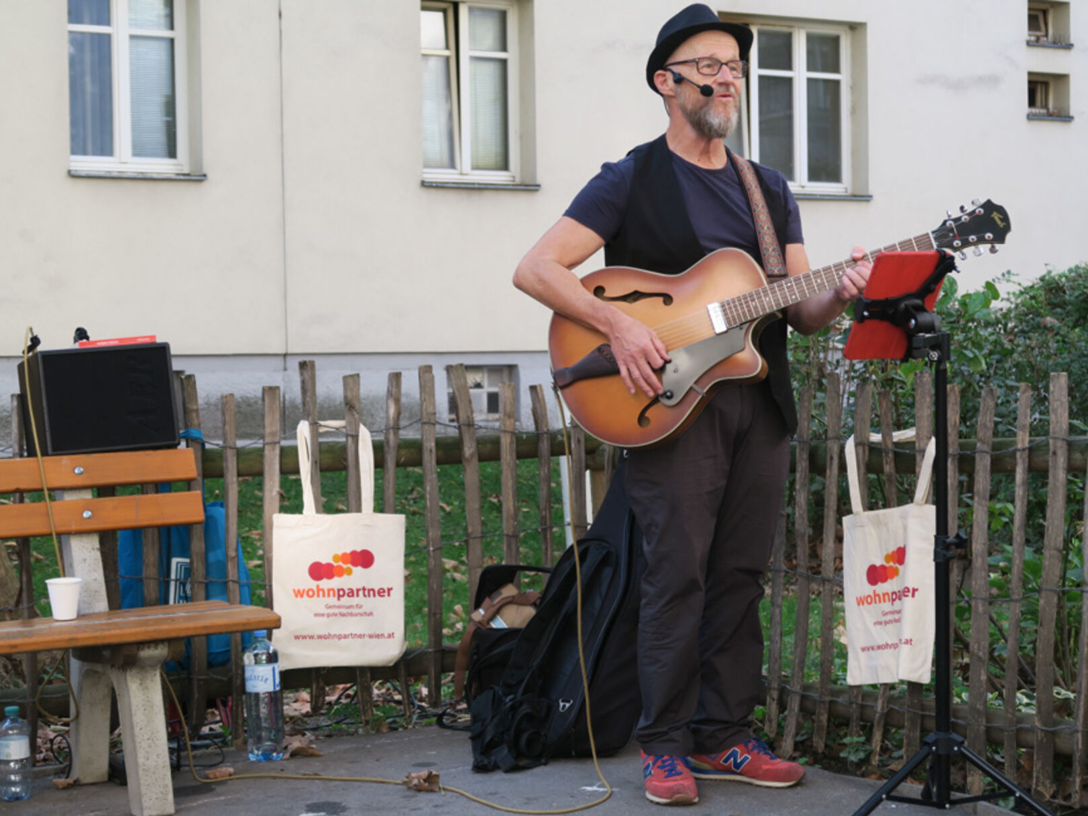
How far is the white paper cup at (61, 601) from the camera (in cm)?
418.4
